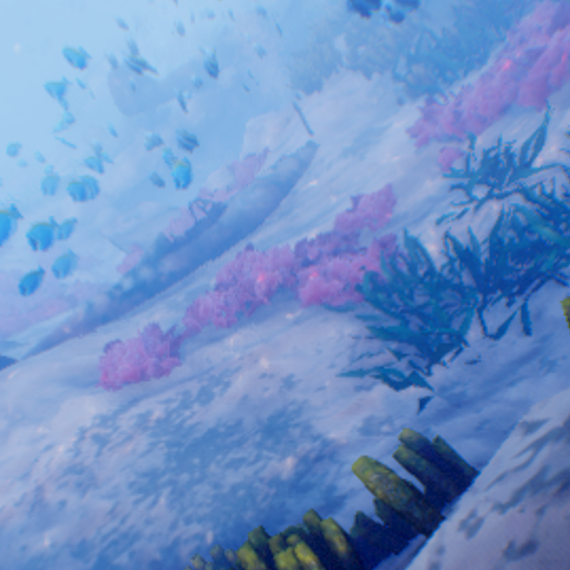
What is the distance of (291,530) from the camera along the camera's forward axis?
4.48 m

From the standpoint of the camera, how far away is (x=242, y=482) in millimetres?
7816

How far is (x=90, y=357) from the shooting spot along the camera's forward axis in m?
12.1

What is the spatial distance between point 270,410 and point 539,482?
6.72m

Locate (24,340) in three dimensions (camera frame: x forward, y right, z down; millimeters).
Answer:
(14851, -5857, 1286)

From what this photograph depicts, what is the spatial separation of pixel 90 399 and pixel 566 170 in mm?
7386

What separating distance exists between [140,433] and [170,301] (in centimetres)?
446

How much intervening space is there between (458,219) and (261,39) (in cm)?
1991

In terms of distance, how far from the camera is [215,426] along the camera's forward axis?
898 cm

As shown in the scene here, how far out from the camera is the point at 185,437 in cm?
900

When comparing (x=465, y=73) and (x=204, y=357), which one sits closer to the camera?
(x=204, y=357)

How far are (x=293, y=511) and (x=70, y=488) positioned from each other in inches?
143

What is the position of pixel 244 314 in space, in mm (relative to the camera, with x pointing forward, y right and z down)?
(11502, -707, 579)

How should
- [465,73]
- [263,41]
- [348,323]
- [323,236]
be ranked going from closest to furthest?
1. [348,323]
2. [323,236]
3. [465,73]
4. [263,41]

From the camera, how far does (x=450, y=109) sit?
42.9ft

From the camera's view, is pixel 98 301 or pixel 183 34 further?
pixel 183 34

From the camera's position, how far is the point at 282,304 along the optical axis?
444 inches

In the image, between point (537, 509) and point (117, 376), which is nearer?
point (537, 509)

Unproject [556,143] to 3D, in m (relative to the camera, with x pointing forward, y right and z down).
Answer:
(10.34, 3.69, -1.80)

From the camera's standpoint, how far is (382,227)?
1188cm

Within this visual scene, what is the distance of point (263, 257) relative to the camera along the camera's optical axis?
11851 millimetres

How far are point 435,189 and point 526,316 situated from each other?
4.37 meters

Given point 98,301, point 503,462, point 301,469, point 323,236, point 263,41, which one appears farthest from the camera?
point 263,41
